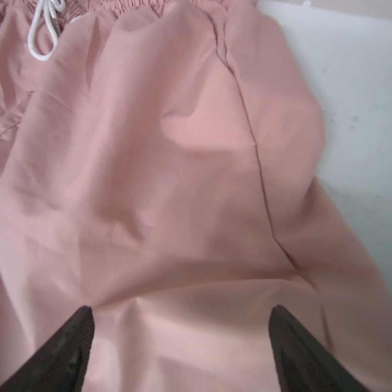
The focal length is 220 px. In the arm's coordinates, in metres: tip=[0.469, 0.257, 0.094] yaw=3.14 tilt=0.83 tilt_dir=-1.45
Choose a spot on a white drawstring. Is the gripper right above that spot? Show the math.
White drawstring: pixel (44, 29)
Going straight down, the gripper lands at: (194, 299)
Offset right in the image ~ -0.149 m
Offset up in the image ~ 0.244 m
Image right, in the arm's axes = (cos(yaw), sin(yaw)) = (cos(3.14), sin(3.14)) = (-1.000, 0.002)
Image up, in the arm's axes = (-sin(yaw), cos(yaw)) = (-0.002, -1.000)
Move = offset right * image right + offset up * image up = -0.149 * (-1.000, 0.002) + 0.244 * (-0.002, -1.000) = (0.149, -0.244) m
New position = tip + move = (0.469, 0.257) + (0.149, -0.244) = (0.618, 0.013) m
Length of the move = sqrt(0.149**2 + (-0.244)**2) = 0.286 m
Lined up (within 0.02 m)? 0.286 >= 0.02, so no
